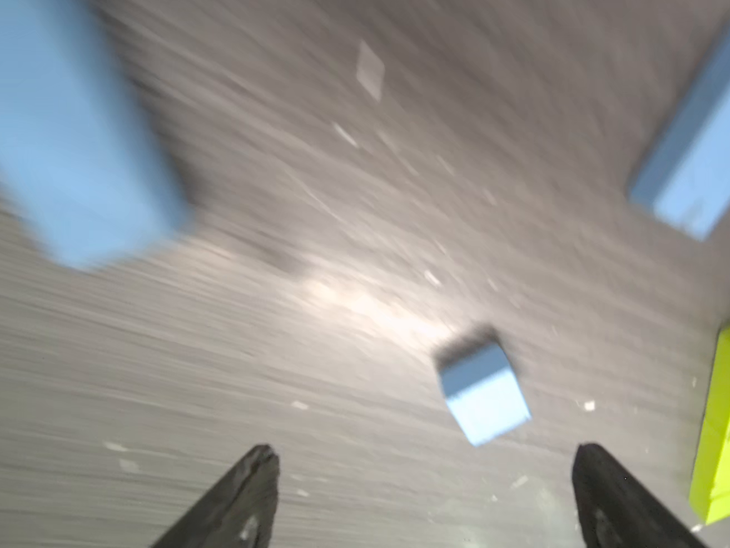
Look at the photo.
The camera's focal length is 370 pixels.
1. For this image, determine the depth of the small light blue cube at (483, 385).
About 0.139 m from the camera.
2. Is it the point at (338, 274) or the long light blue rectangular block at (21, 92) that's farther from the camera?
The point at (338, 274) is the farther one.
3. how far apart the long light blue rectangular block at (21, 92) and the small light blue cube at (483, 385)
Estimated: 0.149 m.
